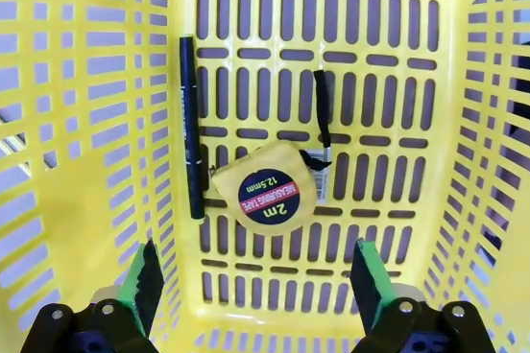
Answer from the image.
Question: Where should a robot be, right or left of the basket at 421,4, to push it away from the side edge of the picture it's nearest?
(a) left (b) right
Answer: (b)

Question: To slip past the basket at 421,4 without contact, should the gripper travel along the right or left part of the frame?
(a) right (b) left
Answer: (b)

